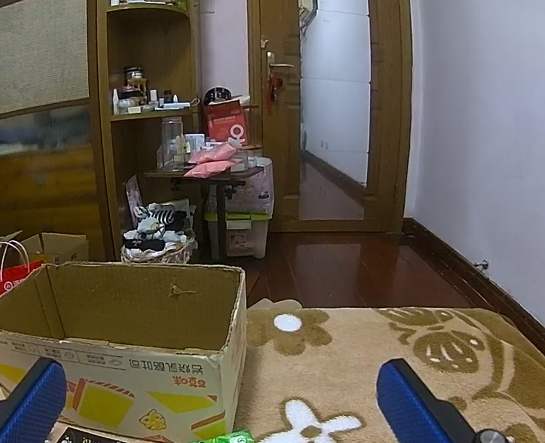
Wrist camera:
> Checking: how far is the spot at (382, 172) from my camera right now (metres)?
The spot at (382, 172) has a depth from the camera of 2.09 m.
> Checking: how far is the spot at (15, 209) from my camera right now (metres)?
The spot at (15, 209) has a depth from the camera of 1.38 m.
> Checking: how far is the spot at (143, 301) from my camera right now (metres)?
The spot at (143, 301) has a depth from the camera of 0.39 m.
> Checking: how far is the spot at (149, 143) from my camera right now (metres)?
The spot at (149, 143) has a depth from the camera of 1.50 m.
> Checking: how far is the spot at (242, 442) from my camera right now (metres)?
The spot at (242, 442) has a depth from the camera of 0.25 m.
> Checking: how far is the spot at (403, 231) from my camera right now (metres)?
The spot at (403, 231) has a depth from the camera of 2.22 m.
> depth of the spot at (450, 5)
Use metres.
The camera sees the spot at (450, 5) at a depth of 1.48 m.
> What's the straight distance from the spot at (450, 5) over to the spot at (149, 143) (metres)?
The 3D distance between the spot at (450, 5) and the spot at (149, 143) comes to 1.64 m.
